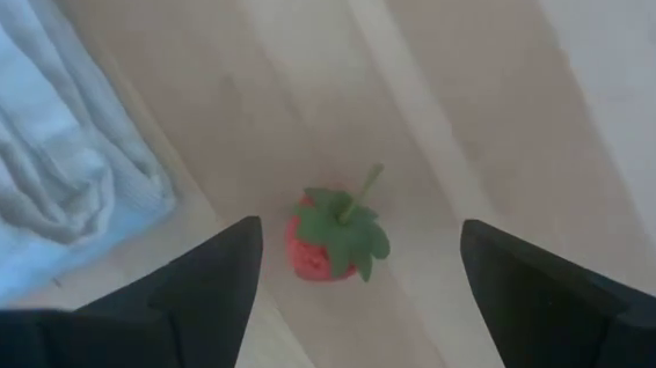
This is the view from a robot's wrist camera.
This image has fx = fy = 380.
> Say the depth of the point at (482, 9).
a. 3.3 in
b. 5.0 in
b
> What is the distance between the point at (342, 31) and the point at (424, 326), measured point to point?
a. 21.5 in
b. 12.8 in
c. 7.6 in
d. 4.5 in
d
> Give me the depth of the point at (511, 56).
a. 5.1 in
b. 19.8 in
c. 10.0 in
a
> dist the point at (588, 133) to the point at (297, 78)?
a. 1.9 in
b. 2.8 in
c. 4.1 in
c
